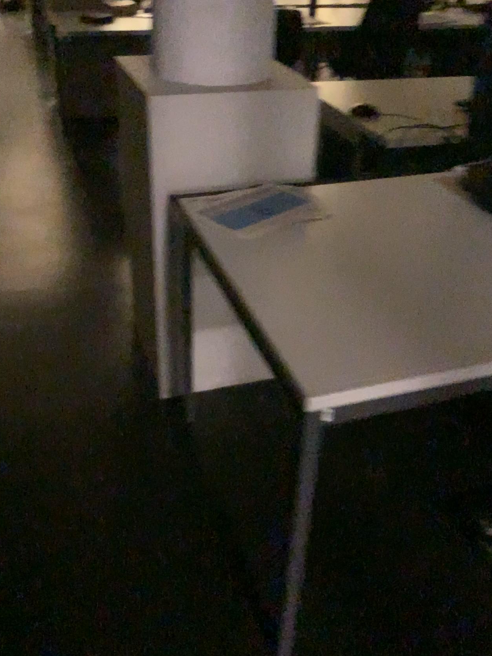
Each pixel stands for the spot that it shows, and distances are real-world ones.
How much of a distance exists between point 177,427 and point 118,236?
1.34m

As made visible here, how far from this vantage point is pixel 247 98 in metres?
1.62

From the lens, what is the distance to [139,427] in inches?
76.3

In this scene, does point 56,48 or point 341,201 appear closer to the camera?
point 341,201

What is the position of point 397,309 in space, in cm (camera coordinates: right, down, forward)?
(28, -3, 117)

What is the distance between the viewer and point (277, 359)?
103 centimetres

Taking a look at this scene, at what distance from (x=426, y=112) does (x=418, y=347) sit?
153 cm

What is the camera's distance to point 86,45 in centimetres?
359

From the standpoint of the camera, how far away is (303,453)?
3.50 ft

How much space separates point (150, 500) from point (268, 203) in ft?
2.77

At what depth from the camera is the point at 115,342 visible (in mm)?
2282

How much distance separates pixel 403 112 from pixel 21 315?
163cm

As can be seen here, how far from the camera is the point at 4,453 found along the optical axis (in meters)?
1.81

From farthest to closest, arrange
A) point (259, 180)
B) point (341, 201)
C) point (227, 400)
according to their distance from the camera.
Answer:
point (227, 400) > point (259, 180) > point (341, 201)

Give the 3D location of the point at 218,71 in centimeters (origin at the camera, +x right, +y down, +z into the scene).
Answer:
(-7, -67, 161)

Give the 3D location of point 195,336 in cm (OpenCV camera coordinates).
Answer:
(-16, 3, 196)

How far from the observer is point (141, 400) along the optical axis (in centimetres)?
204

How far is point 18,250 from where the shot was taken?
2848 mm

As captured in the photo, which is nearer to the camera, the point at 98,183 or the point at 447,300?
the point at 447,300

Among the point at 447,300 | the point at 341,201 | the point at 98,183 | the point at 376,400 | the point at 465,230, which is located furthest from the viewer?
the point at 98,183

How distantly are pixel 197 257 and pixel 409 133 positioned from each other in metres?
1.13

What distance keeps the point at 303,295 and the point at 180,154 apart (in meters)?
0.64

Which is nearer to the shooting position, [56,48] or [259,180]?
[259,180]
